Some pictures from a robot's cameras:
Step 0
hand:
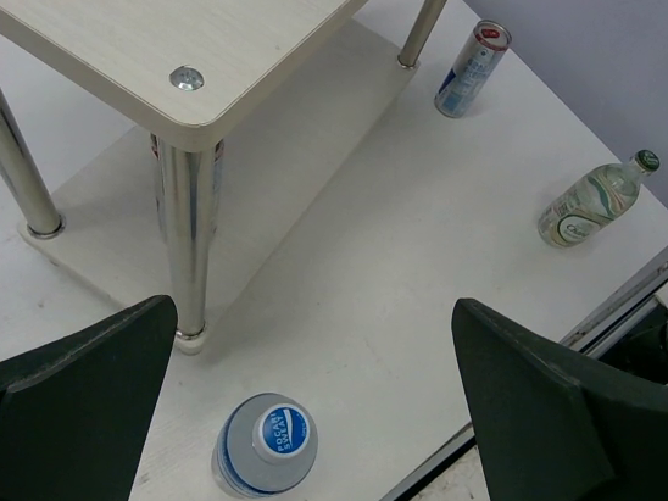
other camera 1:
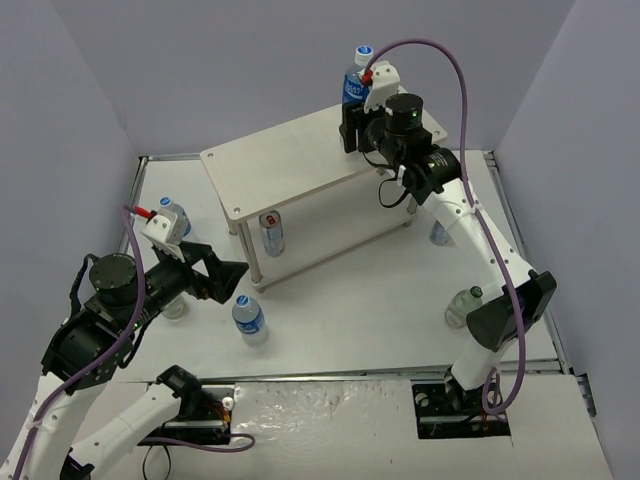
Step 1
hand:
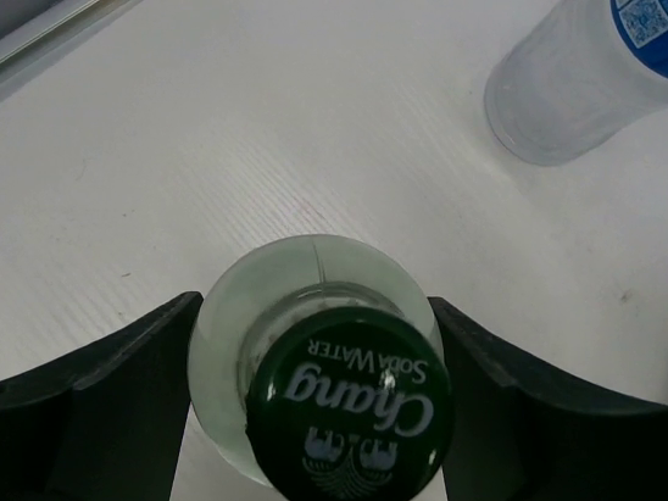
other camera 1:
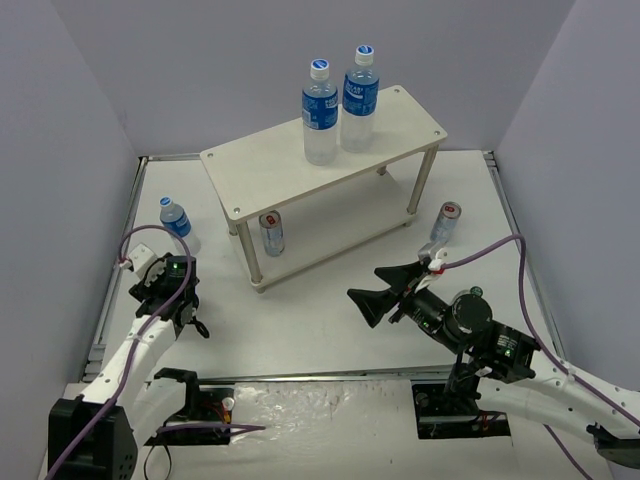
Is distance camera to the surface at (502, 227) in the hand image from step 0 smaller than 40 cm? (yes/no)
no
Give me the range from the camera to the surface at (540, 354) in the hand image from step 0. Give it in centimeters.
Depth: 9.5 cm.
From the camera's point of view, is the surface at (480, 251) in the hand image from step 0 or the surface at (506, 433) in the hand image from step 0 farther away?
The surface at (480, 251) in the hand image from step 0, it's more distant.
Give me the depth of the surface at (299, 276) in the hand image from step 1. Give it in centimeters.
Roughly 10.4 cm from the viewpoint.
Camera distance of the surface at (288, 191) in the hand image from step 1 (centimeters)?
Its depth is about 23.2 cm.
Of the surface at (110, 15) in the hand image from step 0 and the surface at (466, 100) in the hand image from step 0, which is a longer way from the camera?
I'd go with the surface at (466, 100) in the hand image from step 0.
